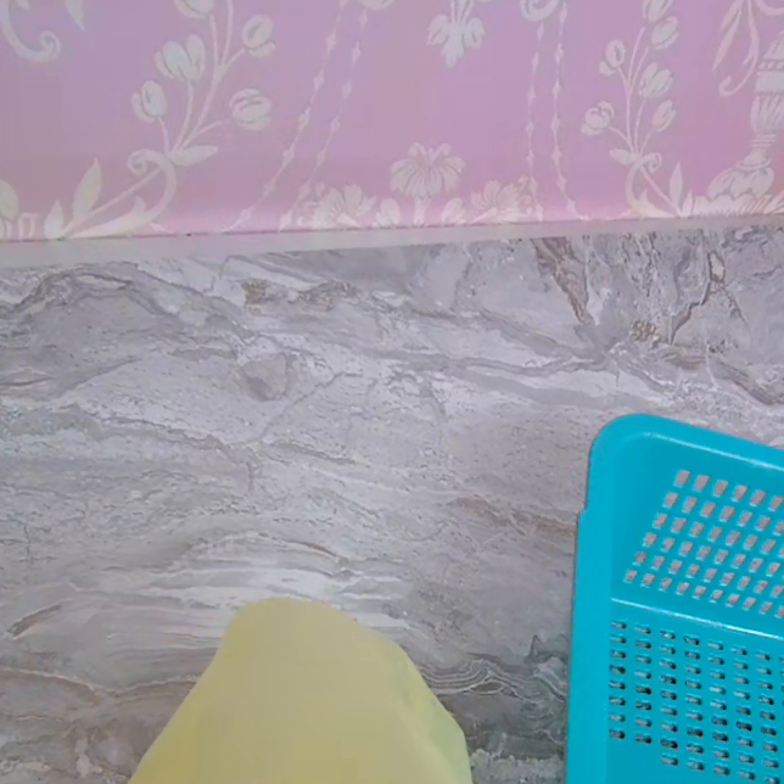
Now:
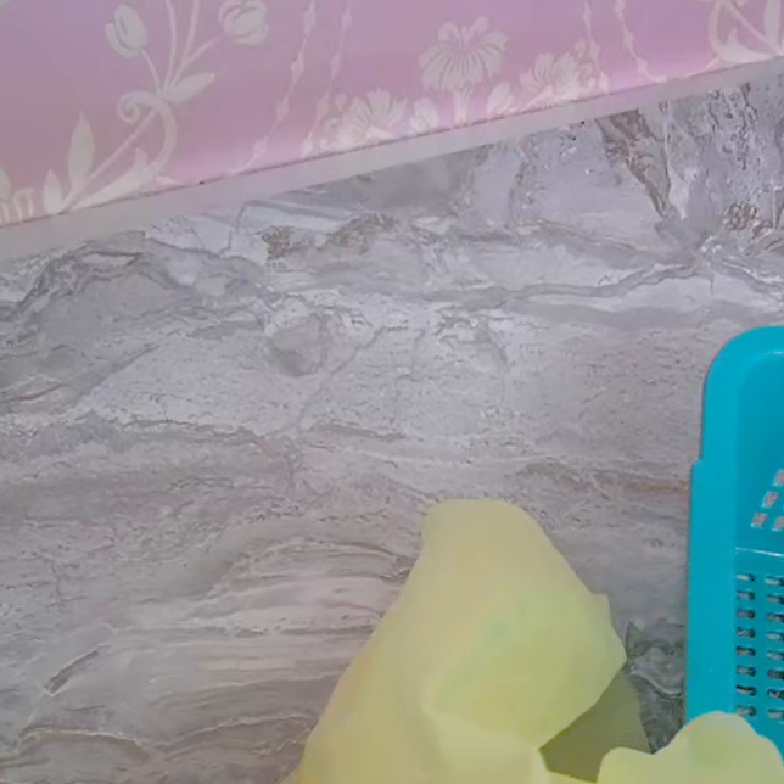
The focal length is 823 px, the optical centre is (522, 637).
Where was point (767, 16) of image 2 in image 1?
[672, 184]
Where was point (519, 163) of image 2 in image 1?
[465, 262]
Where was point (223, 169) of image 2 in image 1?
[210, 227]
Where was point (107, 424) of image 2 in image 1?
[88, 416]
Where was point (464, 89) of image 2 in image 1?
[424, 197]
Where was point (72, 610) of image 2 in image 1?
[40, 568]
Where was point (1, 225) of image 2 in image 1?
[2, 240]
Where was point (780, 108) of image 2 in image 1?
[679, 255]
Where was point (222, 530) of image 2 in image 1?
[185, 517]
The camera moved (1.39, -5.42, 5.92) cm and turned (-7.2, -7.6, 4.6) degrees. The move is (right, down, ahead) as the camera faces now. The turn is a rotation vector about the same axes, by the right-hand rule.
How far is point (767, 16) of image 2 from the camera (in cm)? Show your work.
In image 1: (672, 184)
Lens distortion: small, but non-square pixels can throw off triangulation
Depth ≈ 51.7 cm
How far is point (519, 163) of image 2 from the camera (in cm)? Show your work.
In image 1: (465, 262)
Lens distortion: small, but non-square pixels can throw off triangulation
Depth ≈ 47.0 cm
